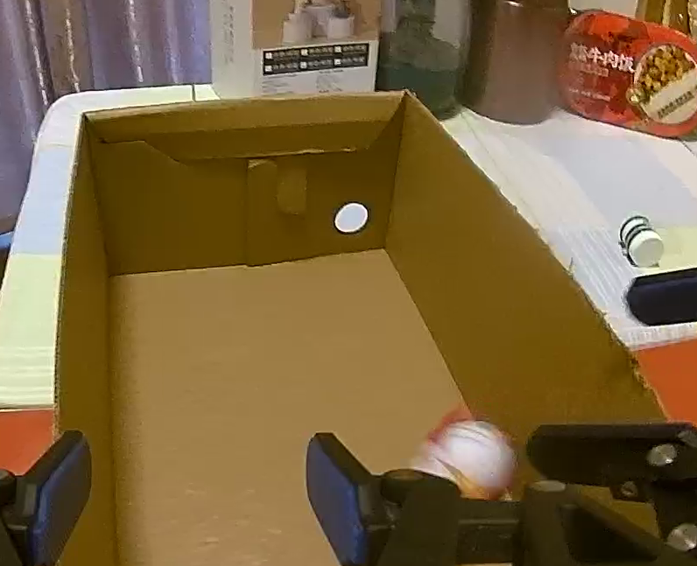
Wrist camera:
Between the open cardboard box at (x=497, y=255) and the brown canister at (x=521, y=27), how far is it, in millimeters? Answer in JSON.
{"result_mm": 416}
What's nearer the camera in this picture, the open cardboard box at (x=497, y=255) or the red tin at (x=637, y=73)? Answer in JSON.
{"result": "open cardboard box"}
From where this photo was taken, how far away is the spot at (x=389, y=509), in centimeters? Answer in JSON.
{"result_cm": 11.2}
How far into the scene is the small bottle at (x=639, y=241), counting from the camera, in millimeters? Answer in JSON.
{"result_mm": 512}
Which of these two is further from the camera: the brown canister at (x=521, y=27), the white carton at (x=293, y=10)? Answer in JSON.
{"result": "brown canister"}
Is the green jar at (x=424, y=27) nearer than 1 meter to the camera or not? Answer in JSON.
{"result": true}
